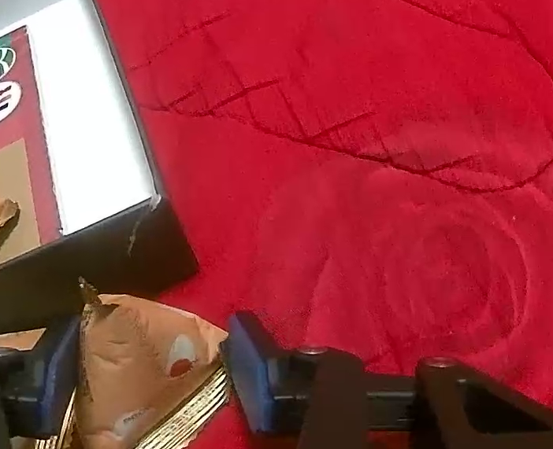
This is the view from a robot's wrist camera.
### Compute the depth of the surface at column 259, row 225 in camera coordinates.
19.3 cm

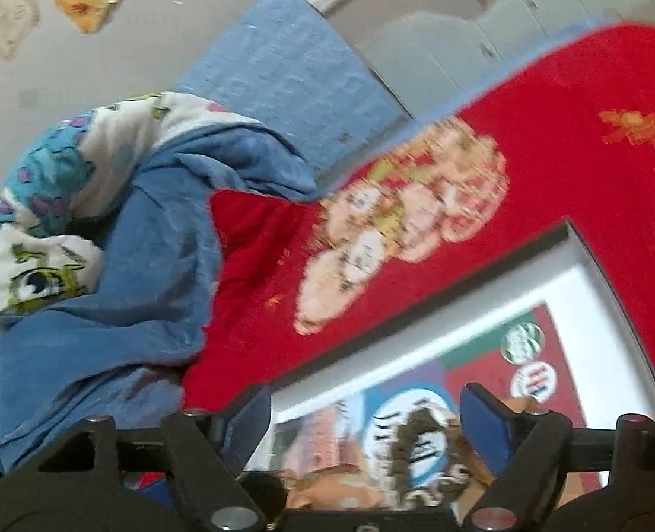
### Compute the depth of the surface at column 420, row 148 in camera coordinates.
60.2 cm

